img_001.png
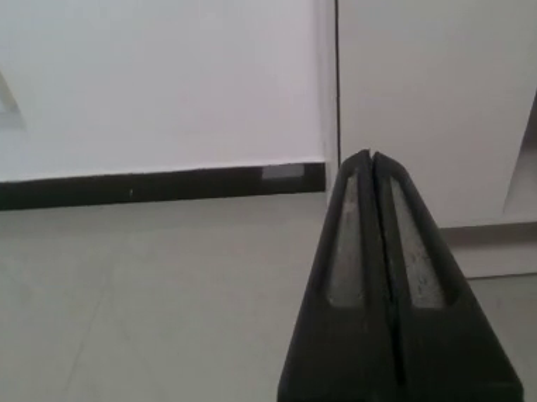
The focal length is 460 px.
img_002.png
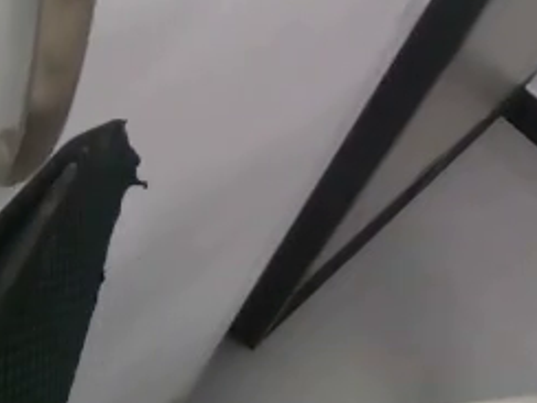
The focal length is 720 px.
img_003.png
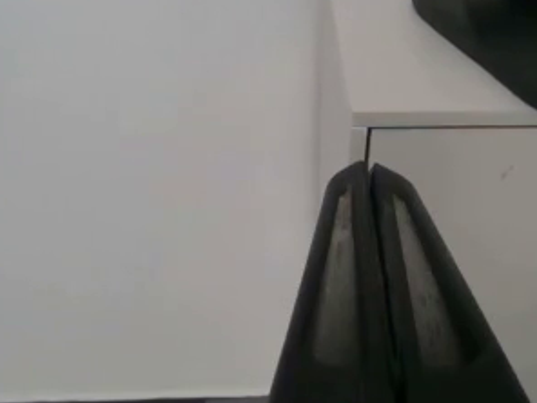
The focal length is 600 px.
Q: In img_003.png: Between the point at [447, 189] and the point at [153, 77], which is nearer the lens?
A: That would be the point at [447, 189].
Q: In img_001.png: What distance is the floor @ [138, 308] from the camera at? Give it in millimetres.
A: It's about 701 mm away.
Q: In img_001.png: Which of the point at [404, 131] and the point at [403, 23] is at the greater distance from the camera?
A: The point at [404, 131], by depth.
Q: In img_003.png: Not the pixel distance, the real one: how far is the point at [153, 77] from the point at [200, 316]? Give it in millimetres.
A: I'd say 318 mm.
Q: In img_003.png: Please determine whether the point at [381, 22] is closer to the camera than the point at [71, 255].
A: Yes
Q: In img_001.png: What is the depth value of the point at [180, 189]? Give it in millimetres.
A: About 829 mm from the camera.
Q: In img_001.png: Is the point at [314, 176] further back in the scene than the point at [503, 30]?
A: Yes
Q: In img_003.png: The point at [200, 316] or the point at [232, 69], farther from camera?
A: The point at [200, 316] sits farther back.
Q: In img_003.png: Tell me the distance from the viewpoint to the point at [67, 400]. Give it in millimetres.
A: Its depth is about 834 mm.
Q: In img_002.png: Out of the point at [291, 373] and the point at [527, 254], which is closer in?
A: It's the point at [291, 373].
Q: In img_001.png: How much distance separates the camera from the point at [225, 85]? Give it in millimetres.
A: The camera is 716 mm from the point at [225, 85].
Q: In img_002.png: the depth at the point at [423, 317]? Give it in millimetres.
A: It's about 963 mm away.
